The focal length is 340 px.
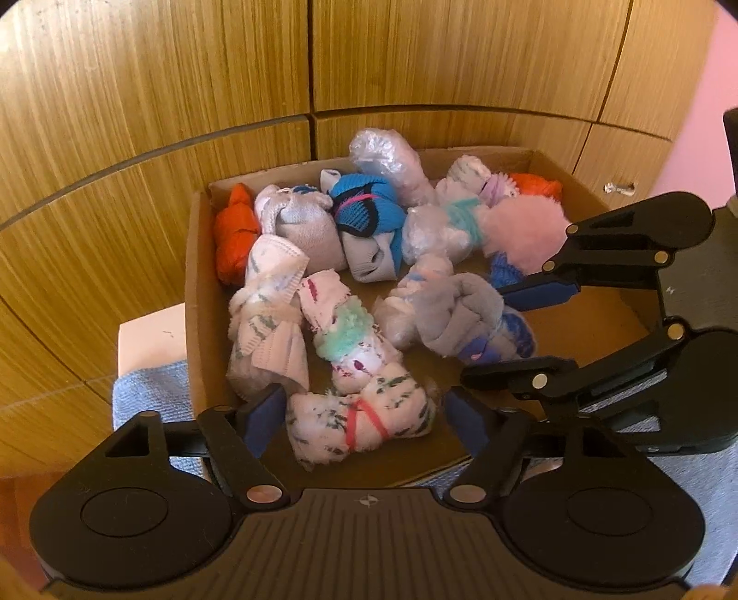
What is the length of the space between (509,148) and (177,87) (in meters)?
0.29

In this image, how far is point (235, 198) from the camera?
22.8 cm

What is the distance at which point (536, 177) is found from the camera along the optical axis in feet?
0.91

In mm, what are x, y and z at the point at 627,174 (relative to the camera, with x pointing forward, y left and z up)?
(419, -422, 225)

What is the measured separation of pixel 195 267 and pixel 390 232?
118mm

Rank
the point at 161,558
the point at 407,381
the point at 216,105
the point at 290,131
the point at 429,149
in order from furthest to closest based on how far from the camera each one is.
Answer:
the point at 429,149, the point at 290,131, the point at 216,105, the point at 407,381, the point at 161,558

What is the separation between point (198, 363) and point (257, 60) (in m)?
0.19

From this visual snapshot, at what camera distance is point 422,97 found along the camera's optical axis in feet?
0.76

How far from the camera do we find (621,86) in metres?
0.27

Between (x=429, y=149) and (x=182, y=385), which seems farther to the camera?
(x=429, y=149)

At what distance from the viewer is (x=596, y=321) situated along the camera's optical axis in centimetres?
21.8

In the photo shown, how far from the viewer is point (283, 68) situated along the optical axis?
0.589 ft

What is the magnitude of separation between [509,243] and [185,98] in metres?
0.23

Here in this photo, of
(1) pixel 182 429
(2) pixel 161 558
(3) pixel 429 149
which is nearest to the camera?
(2) pixel 161 558

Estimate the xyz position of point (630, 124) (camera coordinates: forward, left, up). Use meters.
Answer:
(0.325, -0.363, 0.260)

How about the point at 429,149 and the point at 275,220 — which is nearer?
the point at 275,220

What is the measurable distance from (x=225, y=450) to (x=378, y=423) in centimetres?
8.3

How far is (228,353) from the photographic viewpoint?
17.0cm

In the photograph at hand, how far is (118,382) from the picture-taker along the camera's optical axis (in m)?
0.17

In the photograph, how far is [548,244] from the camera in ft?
0.66

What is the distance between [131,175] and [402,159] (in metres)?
0.20

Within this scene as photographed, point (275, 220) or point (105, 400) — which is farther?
point (105, 400)

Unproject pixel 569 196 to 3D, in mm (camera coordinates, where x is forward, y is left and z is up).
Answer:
(271, -185, 106)
